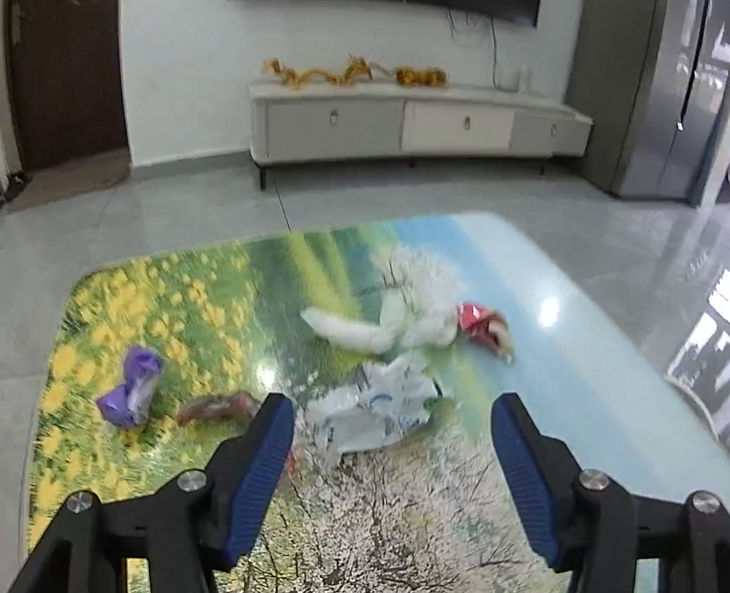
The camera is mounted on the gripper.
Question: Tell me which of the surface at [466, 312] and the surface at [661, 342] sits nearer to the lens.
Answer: The surface at [466, 312]

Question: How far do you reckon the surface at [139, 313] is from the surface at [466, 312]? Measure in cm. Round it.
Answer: 32 centimeters

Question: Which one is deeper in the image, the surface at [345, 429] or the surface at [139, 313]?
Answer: The surface at [139, 313]

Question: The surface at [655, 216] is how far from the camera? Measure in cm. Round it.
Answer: 185 centimeters

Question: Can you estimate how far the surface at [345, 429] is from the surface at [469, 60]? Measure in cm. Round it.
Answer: 211 centimeters

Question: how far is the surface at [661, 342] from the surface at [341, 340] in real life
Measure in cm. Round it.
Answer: 119 centimeters

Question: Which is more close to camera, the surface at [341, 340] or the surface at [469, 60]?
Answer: The surface at [341, 340]

